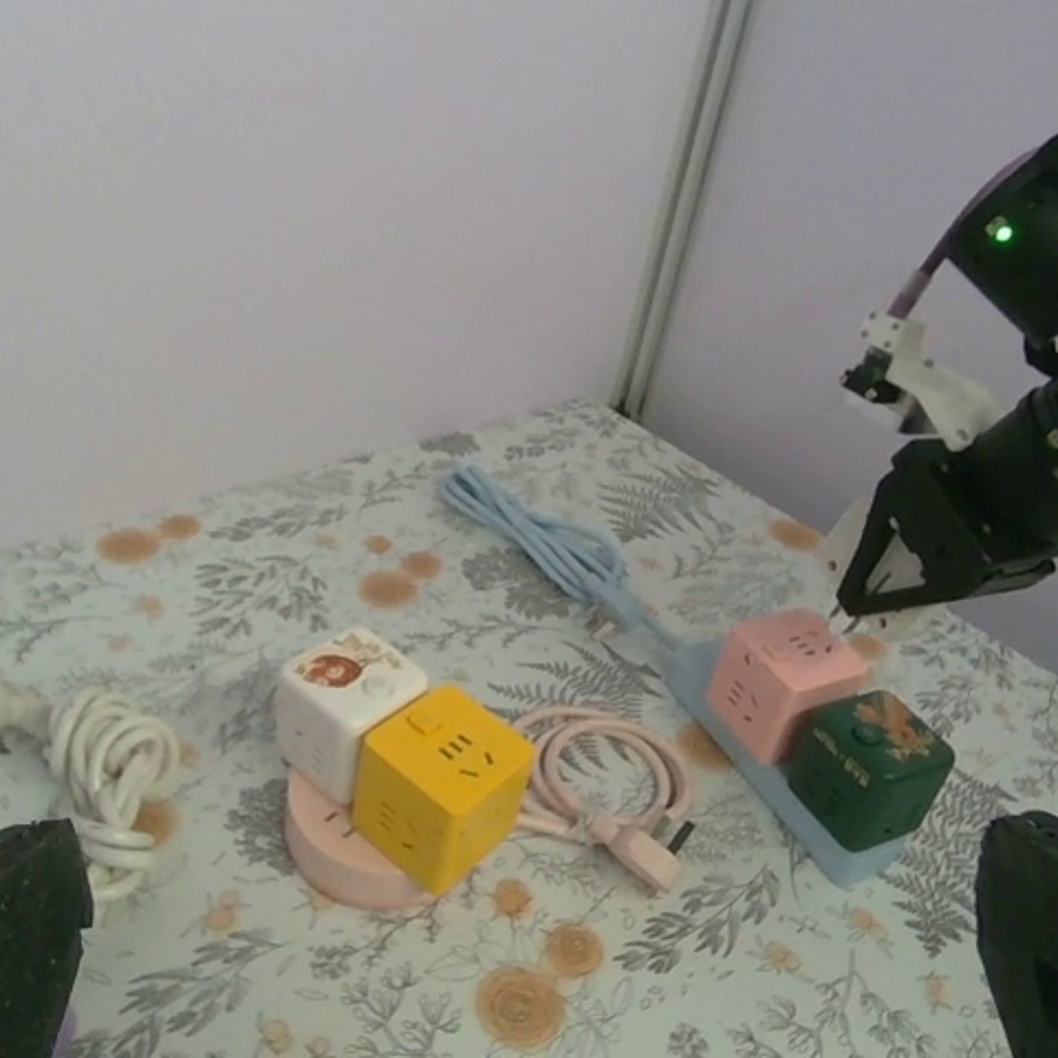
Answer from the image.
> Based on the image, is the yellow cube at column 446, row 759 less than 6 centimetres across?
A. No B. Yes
A. No
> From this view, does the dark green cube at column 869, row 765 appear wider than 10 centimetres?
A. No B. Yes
A. No
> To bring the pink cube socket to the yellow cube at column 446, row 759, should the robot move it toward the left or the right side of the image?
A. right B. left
B. left
